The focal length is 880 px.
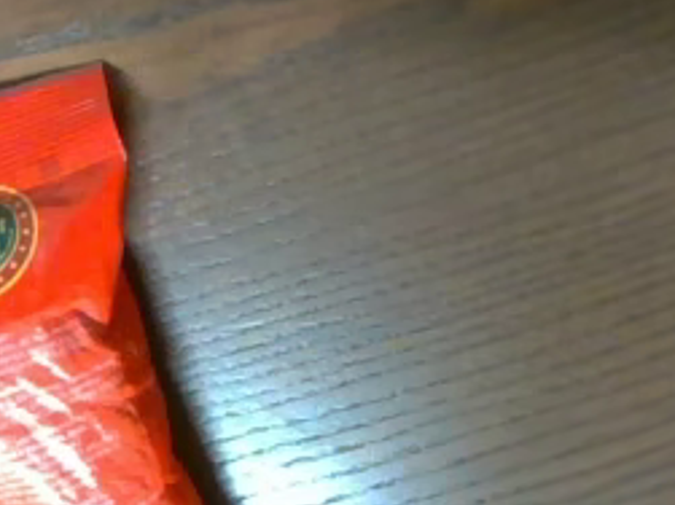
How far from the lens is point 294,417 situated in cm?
21.4

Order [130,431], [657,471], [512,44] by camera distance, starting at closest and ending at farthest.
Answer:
[130,431], [512,44], [657,471]

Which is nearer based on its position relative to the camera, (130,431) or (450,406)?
(130,431)

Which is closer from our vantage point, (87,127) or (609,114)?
(87,127)

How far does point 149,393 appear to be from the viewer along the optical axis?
0.19 metres

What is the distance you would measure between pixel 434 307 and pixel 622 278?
1.78 inches

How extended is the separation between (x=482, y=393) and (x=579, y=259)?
0.04m

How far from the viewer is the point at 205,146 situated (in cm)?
20.1

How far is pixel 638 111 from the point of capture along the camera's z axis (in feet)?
0.68

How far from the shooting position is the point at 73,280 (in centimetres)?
17.5

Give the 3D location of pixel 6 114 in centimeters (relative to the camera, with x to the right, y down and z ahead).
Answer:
(-7.3, -3.1, 18.6)

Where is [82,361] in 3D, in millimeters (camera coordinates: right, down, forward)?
(-52, 22, 175)

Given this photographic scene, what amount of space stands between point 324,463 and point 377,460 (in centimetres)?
1.3

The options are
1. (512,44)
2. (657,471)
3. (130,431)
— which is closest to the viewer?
(130,431)

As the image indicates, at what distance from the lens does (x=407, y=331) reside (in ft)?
0.70

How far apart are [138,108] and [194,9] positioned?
0.087ft

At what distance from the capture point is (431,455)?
21.8 cm

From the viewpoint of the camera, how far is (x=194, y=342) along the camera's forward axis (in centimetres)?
20.9

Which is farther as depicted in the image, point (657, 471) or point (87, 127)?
point (657, 471)

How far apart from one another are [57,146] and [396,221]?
0.08 meters

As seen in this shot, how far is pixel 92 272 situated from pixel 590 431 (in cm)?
12.5

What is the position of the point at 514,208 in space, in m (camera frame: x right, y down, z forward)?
(0.041, -0.011, 0.209)

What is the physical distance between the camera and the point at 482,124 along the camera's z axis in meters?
0.20
